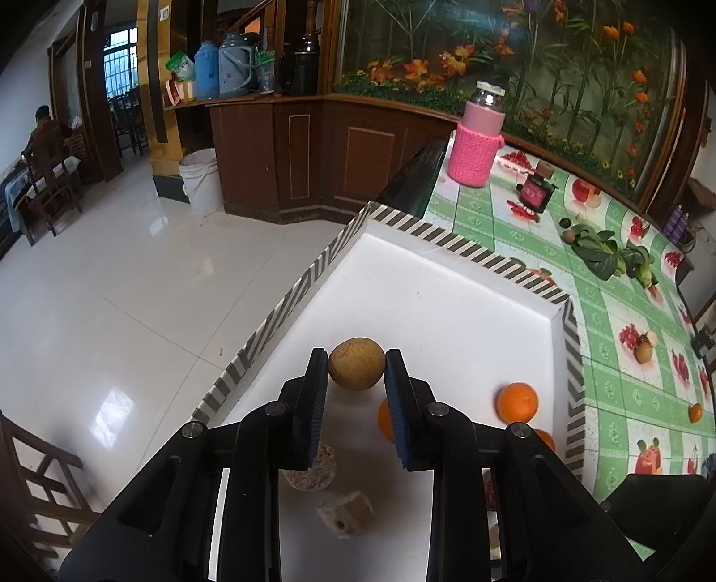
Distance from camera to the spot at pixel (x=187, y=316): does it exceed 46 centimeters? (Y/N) Y
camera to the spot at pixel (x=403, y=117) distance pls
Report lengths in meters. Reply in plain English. From the lens, the spot at pixel (x=403, y=117) is about 1.060 meters away.
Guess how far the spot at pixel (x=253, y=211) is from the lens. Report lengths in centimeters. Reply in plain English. The depth of the spot at pixel (x=253, y=211) is 150.4 centimeters.
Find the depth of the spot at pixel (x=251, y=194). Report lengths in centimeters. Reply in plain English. The depth of the spot at pixel (x=251, y=194) is 142.1 centimeters.
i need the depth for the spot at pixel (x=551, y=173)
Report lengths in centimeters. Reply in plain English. From the viewpoint of this photo, the spot at pixel (x=551, y=173) is 35.7 centimeters away.
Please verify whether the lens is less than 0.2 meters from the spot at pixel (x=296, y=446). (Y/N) Y
